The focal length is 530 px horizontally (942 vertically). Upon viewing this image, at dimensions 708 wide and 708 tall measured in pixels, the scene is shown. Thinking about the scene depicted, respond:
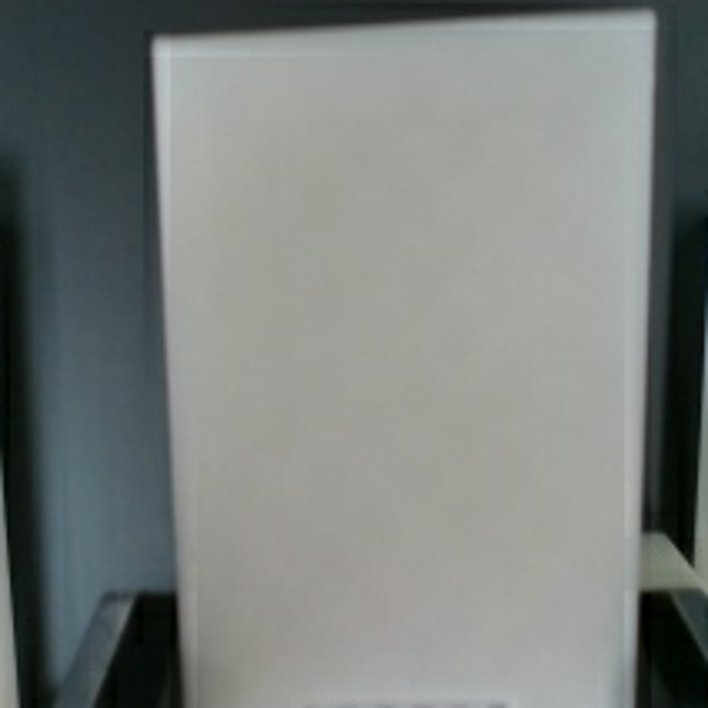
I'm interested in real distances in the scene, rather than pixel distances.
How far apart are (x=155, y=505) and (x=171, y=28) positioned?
0.435 ft

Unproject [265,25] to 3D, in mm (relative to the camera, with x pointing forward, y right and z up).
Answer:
(246, -41, 86)

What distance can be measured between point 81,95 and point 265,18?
9.0 centimetres

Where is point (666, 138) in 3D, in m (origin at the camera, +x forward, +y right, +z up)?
(0.242, 0.145, 0.056)

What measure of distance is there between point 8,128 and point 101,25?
0.05 m

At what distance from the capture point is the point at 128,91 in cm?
25.1

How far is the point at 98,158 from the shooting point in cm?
25.5

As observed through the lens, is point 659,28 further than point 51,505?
No

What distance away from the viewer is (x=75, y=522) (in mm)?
275

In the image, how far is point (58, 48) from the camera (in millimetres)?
250

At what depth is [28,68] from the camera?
0.824 feet

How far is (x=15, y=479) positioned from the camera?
0.27 meters

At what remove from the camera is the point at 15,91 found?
0.828 ft

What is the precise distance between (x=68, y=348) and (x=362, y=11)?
0.562 ft

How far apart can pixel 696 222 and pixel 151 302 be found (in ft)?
0.86

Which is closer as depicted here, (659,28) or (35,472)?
(659,28)

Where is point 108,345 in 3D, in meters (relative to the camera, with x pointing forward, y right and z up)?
(0.265, -0.122, 0.002)

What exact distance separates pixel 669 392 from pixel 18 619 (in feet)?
1.11

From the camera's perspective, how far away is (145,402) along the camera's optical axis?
267mm

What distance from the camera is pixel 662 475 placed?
260mm
